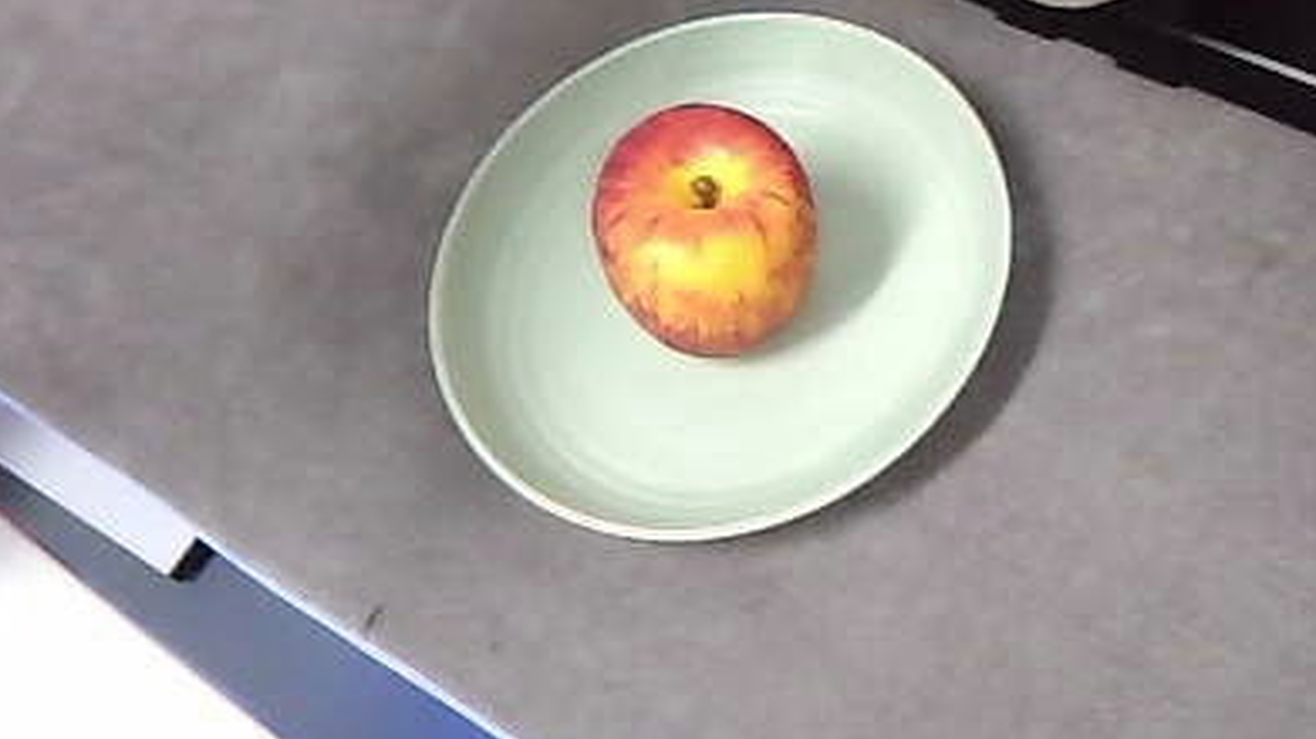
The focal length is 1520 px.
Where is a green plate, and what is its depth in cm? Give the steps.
Position in the image: (632, 436)
Endpoints: (460, 426), (981, 128)
Size in the image = sqrt((981 - 460)^2 + (426 - 128)^2) = 600 px
Actual size ≈ 19.8 cm
Depth = focal length * actual size / size in the image = 1520 * 19.8 / 600 = 50.2 cm
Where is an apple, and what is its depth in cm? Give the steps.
Position in the image: (706, 200)
Endpoints: (703, 106), (703, 352)
Size in the image = 352 - 106 = 246 px
Actual size ≈ 7.5 cm
Depth = focal length * actual size / size in the image = 1520 * 7.5 / 246 = 46.3 cm
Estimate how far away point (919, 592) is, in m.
0.47
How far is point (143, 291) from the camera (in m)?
0.58
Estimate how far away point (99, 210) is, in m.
0.60
